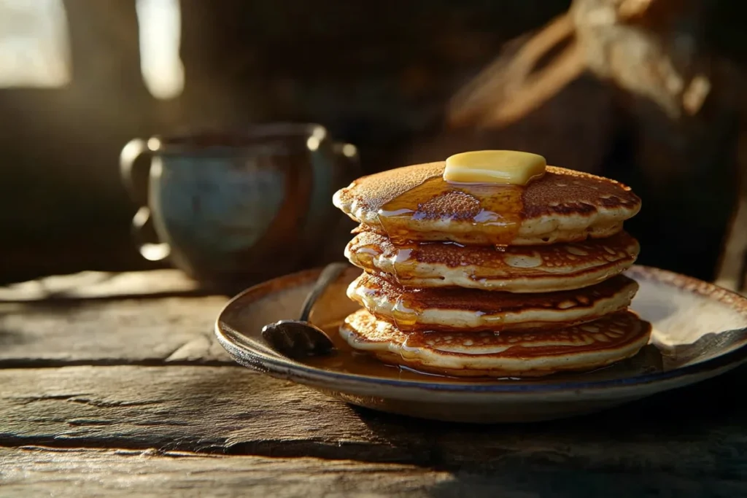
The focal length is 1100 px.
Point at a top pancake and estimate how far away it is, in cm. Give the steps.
Location: (488, 207)
Edge pixels: (333, 203), (638, 209)
Size in the image = sqrt((638 - 333)^2 + (209 - 203)^2) = 305 px
Real size: about 11.0 cm
Distance from the camera = focal length * real size / size in the image = 1100 * 11.0 / 305 = 39.7 cm
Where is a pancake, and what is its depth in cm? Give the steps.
Location: (501, 345)
Edge pixels: (351, 345), (647, 341)
Size in the image = sqrt((647 - 351)^2 + (345 - 341)^2) = 296 px
Real size: about 10.5 cm
Distance from the camera = focal length * real size / size in the image = 1100 * 10.5 / 296 = 39.0 cm
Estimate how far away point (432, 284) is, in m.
0.396
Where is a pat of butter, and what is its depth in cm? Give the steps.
Location: (494, 167)
Edge pixels: (443, 169), (546, 164)
Size in the image = sqrt((546 - 443)^2 + (169 - 164)^2) = 103 px
Real size: about 3.8 cm
Distance from the camera = focal length * real size / size in the image = 1100 * 3.8 / 103 = 40.6 cm
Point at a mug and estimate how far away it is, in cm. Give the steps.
Location: (236, 199)
Edge pixels: (135, 215), (360, 173)
Size in the image = sqrt((360 - 135)^2 + (215 - 173)^2) = 229 px
Real size: about 11.9 cm
Distance from the camera = focal length * real size / size in the image = 1100 * 11.9 / 229 = 57.2 cm
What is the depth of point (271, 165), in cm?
56.3
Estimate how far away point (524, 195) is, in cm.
39.7
